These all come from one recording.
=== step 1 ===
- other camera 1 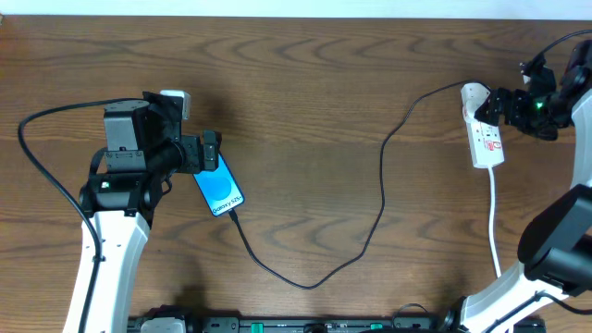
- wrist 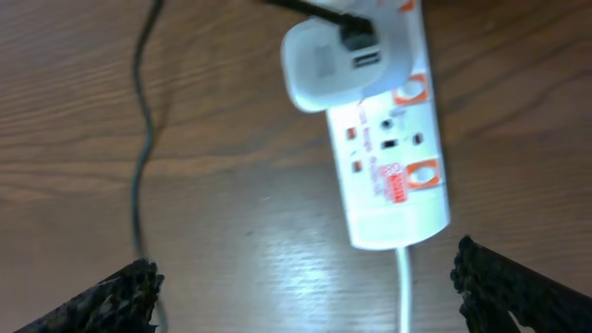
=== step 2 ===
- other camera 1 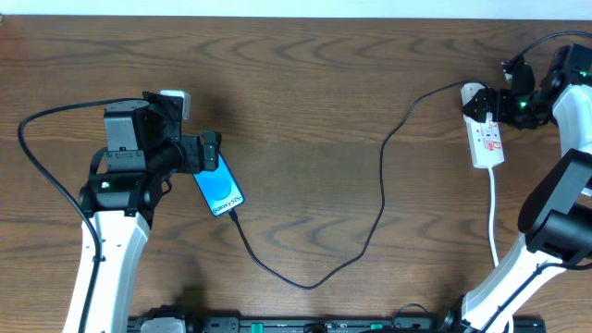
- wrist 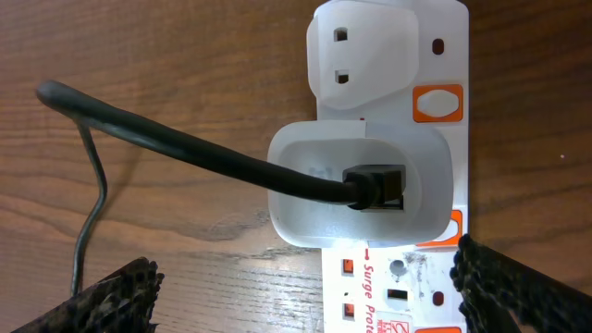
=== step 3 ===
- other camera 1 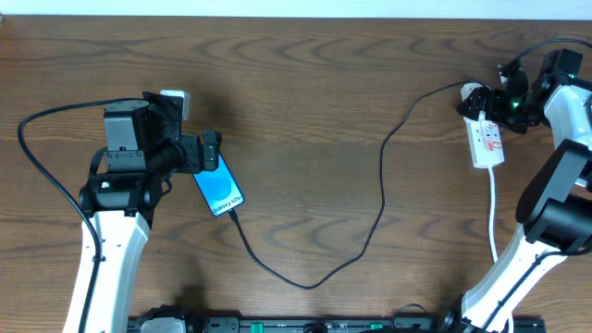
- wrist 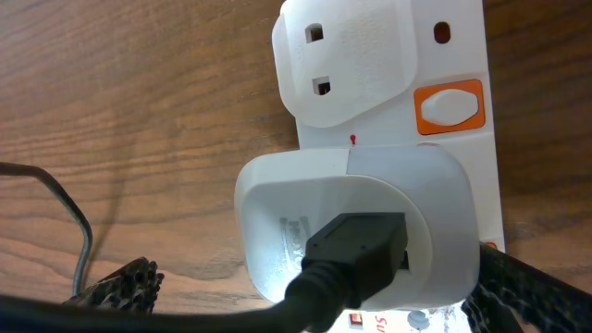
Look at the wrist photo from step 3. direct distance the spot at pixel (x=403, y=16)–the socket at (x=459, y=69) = 2.4 cm
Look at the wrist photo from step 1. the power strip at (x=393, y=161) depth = 19.3 cm
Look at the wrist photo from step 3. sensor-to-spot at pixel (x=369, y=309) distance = 7.9 cm
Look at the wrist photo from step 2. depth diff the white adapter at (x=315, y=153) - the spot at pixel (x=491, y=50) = -3.1 cm
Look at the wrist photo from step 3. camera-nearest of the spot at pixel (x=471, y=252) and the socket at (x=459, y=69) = the spot at pixel (x=471, y=252)
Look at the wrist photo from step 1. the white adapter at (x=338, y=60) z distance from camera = 15.8 cm
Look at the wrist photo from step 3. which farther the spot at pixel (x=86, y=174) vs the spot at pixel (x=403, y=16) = the spot at pixel (x=86, y=174)
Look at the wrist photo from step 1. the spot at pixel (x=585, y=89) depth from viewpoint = 18.2 cm
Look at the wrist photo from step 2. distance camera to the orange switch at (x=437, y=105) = 12.6 cm
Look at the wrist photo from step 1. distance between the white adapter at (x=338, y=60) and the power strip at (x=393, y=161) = 7.6 cm
